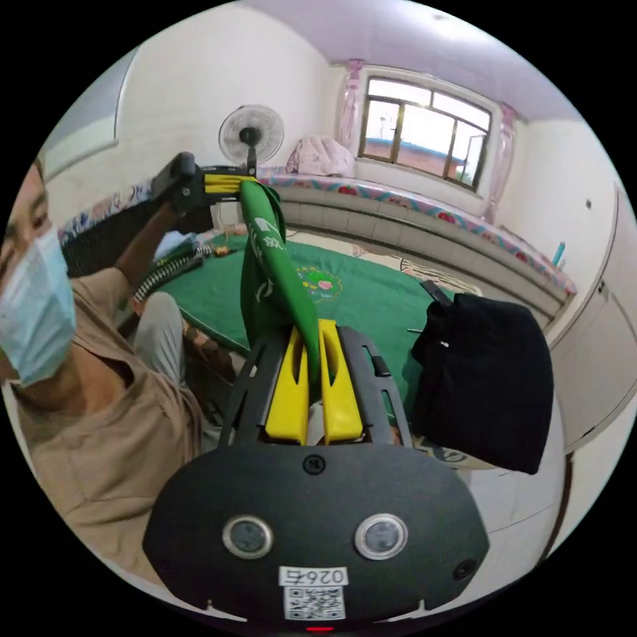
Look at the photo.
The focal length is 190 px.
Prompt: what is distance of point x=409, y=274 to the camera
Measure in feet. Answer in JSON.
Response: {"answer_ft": 3.8}

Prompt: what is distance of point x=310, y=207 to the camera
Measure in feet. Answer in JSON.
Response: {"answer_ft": 5.7}

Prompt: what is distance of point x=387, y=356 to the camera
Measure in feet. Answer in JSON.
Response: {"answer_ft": 2.2}

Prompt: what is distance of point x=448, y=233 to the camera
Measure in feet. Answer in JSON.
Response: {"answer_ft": 4.5}

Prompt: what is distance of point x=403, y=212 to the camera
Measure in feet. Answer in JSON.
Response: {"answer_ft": 4.7}

